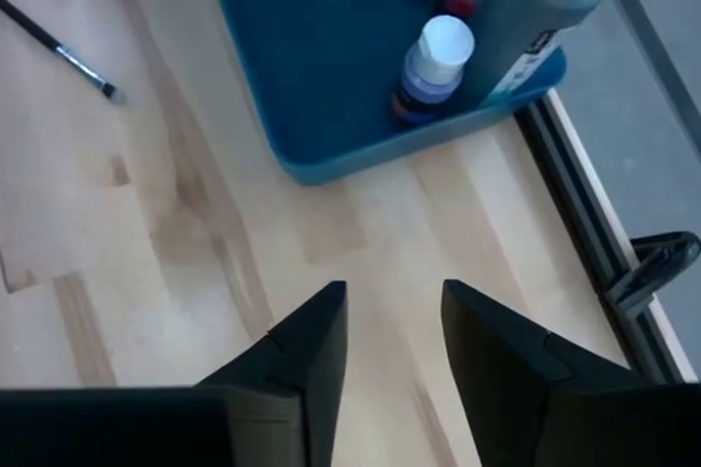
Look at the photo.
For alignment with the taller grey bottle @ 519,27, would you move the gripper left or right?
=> right
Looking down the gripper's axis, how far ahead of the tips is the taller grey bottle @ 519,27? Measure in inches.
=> 5.0 inches
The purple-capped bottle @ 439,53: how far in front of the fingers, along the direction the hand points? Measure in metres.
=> 0.129 metres
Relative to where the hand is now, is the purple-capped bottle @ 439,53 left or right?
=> right
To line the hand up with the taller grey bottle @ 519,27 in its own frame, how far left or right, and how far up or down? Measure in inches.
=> 2.5 inches to the right, 3.0 inches up
